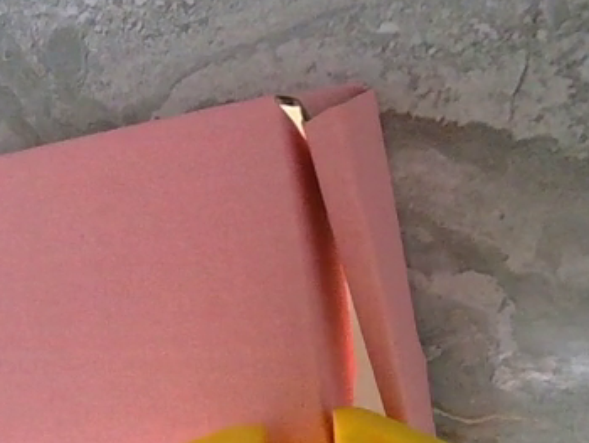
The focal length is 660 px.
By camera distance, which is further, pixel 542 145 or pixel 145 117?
pixel 145 117

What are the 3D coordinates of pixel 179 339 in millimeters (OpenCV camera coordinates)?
(-19, 19, 108)

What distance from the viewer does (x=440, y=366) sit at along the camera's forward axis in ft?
0.406

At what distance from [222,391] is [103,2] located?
0.078m

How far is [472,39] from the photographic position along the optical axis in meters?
0.101

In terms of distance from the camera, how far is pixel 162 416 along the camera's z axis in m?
0.111

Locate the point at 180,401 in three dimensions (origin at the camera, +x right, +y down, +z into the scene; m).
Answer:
(-0.019, 0.030, 0.109)

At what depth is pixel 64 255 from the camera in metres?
0.121

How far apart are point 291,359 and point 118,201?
1.64 inches

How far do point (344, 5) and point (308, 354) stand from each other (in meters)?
0.056

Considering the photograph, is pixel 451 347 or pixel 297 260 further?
pixel 451 347

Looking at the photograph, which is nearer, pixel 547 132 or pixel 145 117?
pixel 547 132

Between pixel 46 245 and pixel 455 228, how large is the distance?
7.5 cm

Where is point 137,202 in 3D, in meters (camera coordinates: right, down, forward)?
(-0.027, -0.003, 0.112)

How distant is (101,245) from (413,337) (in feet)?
0.188

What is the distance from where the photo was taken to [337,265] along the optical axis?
10.3 cm

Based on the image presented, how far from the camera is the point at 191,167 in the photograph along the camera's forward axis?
106 mm

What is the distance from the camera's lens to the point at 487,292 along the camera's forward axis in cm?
11.5

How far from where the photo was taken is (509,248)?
0.363 feet

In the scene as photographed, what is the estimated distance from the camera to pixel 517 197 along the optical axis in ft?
0.351

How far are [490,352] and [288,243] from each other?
1.81 inches
